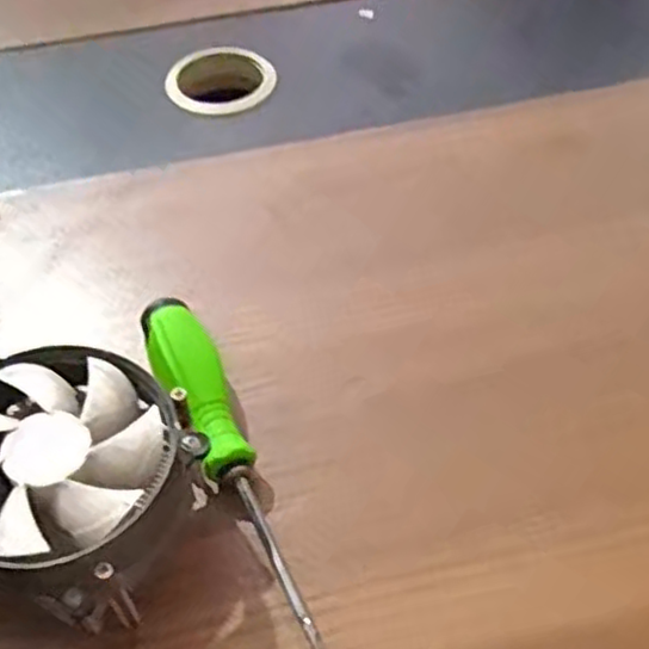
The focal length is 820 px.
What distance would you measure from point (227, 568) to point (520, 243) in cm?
23.7

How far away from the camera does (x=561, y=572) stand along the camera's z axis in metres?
0.322

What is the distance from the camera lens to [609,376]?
384 mm

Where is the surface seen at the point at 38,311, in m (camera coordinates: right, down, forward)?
(-0.149, -0.006, 0.427)

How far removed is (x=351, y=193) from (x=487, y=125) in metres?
0.103

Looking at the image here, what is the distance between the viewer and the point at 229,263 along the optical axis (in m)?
0.447

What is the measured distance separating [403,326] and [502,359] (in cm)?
5.2

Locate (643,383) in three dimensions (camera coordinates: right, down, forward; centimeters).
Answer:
(14.5, 2.8, 37.9)

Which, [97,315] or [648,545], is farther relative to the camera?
[97,315]

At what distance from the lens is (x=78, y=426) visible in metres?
0.294

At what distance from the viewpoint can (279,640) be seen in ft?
1.002

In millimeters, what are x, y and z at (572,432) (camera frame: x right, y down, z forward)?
(110, 49, 366)

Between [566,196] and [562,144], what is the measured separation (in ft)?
0.153

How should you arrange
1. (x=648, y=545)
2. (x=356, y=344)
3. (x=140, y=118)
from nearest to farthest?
(x=648, y=545) → (x=356, y=344) → (x=140, y=118)

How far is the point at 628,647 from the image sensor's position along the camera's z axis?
11.87 inches

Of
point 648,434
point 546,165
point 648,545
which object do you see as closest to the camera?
point 648,545

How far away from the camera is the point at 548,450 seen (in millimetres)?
361

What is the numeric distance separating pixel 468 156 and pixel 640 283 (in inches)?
5.14

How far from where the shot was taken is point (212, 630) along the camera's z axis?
0.308m

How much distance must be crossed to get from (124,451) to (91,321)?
0.486 ft

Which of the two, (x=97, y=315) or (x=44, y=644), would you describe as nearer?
(x=44, y=644)

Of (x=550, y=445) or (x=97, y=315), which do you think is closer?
(x=550, y=445)

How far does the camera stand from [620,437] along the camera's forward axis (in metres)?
0.361
